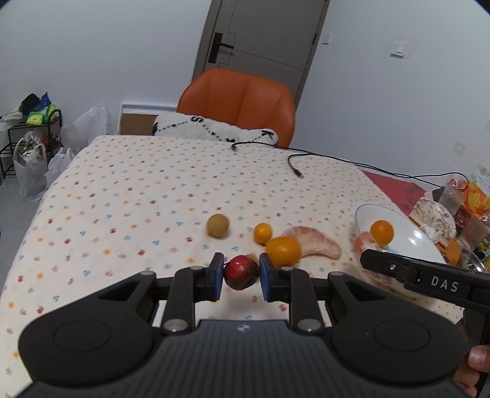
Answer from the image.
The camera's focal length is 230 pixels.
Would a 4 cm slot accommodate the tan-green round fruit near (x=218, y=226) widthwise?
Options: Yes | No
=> Yes
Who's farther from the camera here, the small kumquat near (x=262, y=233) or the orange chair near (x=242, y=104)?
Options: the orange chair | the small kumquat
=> the orange chair
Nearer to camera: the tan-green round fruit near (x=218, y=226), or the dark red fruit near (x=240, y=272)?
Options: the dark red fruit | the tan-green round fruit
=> the dark red fruit
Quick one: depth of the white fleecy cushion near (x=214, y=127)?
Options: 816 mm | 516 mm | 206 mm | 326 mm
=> 816 mm
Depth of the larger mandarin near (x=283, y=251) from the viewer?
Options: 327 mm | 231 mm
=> 231 mm
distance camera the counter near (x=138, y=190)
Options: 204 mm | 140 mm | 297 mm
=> 297 mm
